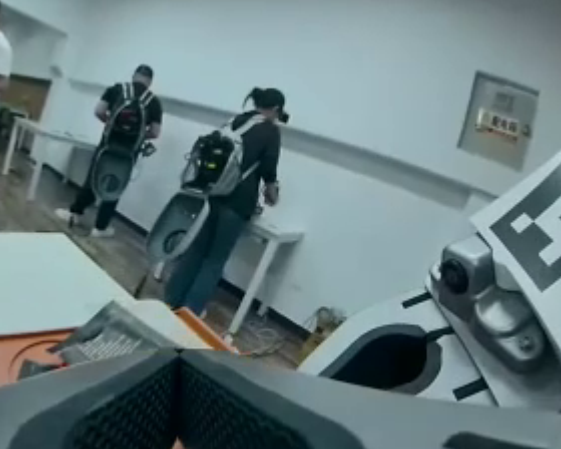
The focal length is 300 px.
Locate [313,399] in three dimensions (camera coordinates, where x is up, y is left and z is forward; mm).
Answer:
(-43, -10, 74)

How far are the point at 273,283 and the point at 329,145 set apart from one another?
1.14m

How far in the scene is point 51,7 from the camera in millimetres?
2599

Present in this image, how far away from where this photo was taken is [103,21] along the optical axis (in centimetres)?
296.9

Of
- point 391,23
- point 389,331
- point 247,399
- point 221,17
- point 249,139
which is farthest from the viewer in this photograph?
point 221,17

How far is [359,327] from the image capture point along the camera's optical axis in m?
0.18

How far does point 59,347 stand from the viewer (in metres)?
0.17

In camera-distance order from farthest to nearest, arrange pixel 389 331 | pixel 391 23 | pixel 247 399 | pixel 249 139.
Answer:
pixel 391 23 → pixel 249 139 → pixel 389 331 → pixel 247 399

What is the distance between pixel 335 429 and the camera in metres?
0.06

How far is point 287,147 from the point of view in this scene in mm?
2386

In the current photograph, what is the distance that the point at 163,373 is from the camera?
0.09 m

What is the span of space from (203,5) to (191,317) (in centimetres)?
324.5

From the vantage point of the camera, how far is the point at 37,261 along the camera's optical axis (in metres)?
0.38

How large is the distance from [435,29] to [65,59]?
428.6cm

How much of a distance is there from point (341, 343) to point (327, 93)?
2.35m

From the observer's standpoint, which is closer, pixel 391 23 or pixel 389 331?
pixel 389 331

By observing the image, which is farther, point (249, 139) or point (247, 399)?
point (249, 139)

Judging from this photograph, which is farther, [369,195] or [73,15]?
[73,15]

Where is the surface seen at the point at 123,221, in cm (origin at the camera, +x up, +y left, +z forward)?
(1.7, 166.0, 294.3)

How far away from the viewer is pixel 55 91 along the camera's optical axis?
3.24 metres

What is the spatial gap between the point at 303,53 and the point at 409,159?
1139 mm

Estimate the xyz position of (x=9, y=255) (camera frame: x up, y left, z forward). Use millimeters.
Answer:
(-59, 415, 348)

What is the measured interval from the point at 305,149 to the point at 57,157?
321.6 cm
